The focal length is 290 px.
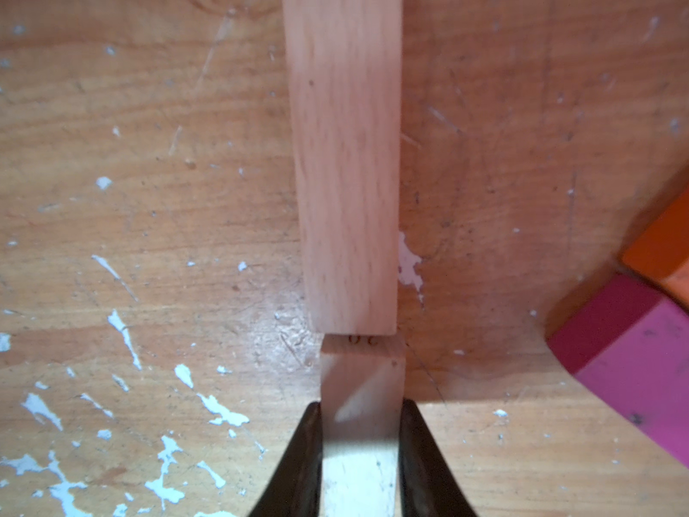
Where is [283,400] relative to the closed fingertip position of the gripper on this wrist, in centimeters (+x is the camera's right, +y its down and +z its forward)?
(-3.0, 0.0, 1.4)

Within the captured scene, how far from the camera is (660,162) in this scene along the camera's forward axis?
6.9 centimetres

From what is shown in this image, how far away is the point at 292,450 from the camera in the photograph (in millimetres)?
74

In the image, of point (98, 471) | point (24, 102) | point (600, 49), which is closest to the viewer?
point (600, 49)

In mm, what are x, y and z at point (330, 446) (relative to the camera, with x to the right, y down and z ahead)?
(-4, 53, 89)

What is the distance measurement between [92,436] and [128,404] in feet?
0.088

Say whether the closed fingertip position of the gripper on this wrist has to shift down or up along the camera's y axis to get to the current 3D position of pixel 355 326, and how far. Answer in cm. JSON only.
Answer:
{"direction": "up", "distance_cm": 3.2}

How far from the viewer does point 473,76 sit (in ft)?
0.227

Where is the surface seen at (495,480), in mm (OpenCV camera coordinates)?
(58, 79, 108)

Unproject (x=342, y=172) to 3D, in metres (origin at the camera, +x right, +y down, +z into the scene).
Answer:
(0.000, -0.019, 0.068)

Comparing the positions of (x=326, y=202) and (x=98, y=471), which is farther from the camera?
(x=98, y=471)

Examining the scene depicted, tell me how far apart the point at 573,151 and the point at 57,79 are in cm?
14.3

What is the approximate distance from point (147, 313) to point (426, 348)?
9.7 centimetres

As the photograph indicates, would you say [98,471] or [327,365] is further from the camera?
[98,471]

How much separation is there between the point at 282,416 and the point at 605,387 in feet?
0.343

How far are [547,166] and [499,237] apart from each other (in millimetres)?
21

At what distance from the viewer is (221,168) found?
0.087m

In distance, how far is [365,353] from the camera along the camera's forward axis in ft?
0.260

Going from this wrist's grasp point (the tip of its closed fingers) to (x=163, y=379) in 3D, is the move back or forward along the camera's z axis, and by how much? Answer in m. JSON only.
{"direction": "forward", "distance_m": 0.019}

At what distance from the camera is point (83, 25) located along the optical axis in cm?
8.0

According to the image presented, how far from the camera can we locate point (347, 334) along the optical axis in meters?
0.081

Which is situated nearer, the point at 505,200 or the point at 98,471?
the point at 505,200

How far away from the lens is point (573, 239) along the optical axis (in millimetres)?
77

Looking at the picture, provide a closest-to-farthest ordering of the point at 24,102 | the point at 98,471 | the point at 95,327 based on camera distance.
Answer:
the point at 24,102
the point at 95,327
the point at 98,471

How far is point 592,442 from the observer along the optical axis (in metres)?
0.097

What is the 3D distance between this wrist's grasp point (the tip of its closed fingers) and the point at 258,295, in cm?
5.2

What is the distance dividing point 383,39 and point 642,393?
0.350 ft
